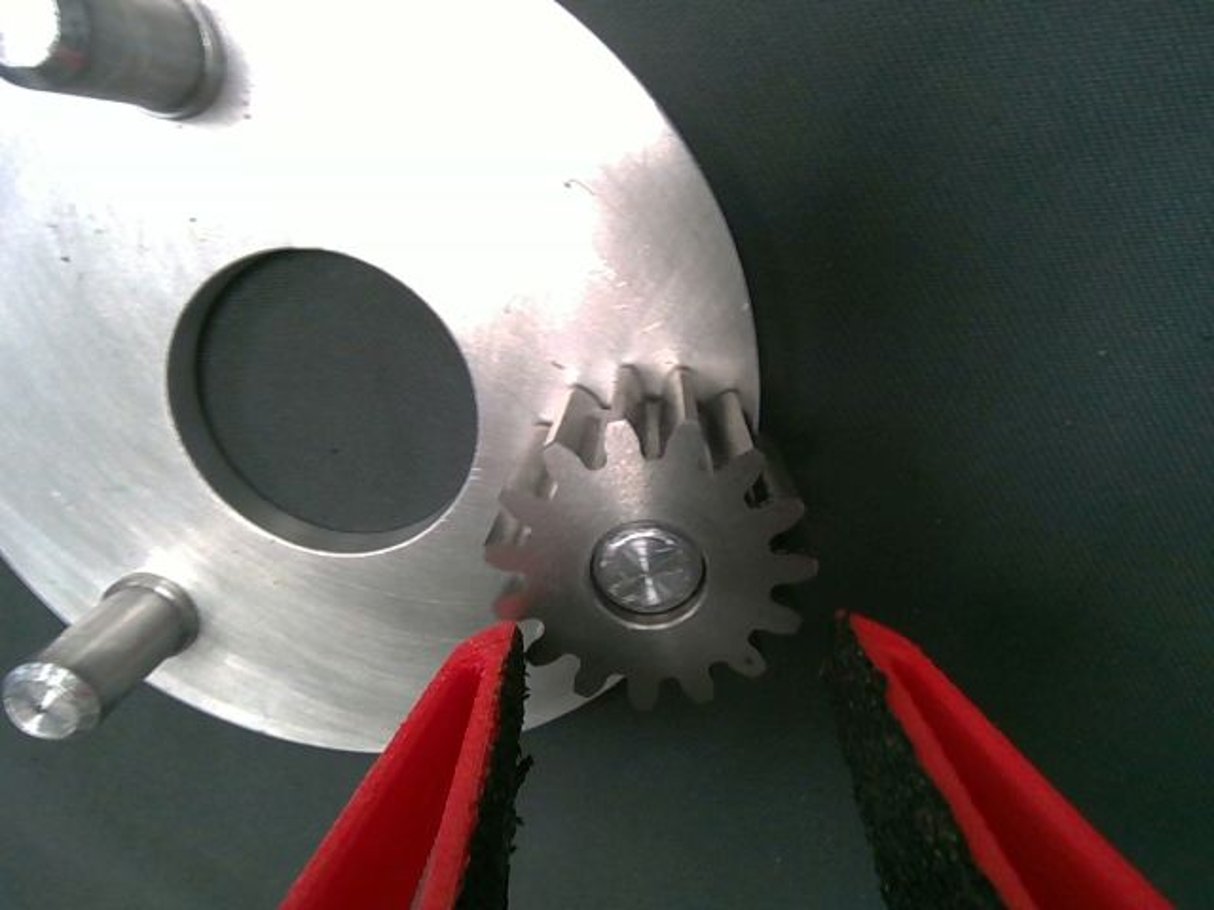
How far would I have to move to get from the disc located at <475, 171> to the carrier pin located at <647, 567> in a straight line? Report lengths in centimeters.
5.9 centimetres
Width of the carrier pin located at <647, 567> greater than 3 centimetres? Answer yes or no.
No
